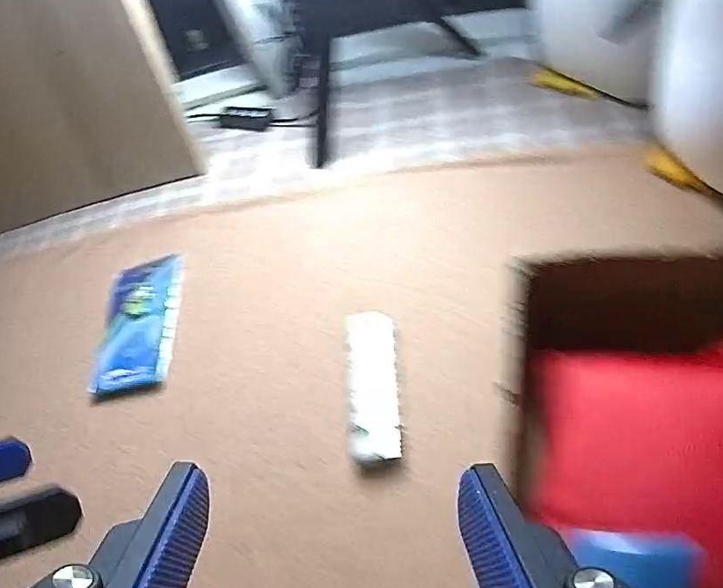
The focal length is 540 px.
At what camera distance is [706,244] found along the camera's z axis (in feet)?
0.908

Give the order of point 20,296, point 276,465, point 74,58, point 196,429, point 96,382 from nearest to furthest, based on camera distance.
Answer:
point 276,465, point 196,429, point 96,382, point 74,58, point 20,296

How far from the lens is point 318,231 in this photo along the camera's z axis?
1.199ft

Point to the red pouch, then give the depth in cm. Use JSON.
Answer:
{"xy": [654, 446], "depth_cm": 16.7}

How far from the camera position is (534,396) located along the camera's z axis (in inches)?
8.87

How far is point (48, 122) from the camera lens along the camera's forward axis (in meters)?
0.433

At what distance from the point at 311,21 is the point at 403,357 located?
260mm

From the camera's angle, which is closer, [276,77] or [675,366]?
[675,366]

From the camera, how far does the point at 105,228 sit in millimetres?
455

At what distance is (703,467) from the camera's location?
0.504 feet

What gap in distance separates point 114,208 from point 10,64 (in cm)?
17.9

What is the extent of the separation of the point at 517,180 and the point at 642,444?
0.220 meters

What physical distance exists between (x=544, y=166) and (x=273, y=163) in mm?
216

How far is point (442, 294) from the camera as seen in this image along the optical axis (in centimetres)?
30.5

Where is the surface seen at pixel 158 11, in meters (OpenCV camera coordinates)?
(-0.203, -0.295, 0.479)

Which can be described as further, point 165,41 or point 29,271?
point 165,41

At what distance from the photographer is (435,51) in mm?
483

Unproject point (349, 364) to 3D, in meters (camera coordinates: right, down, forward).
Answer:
(-0.006, 0.038, 0.291)
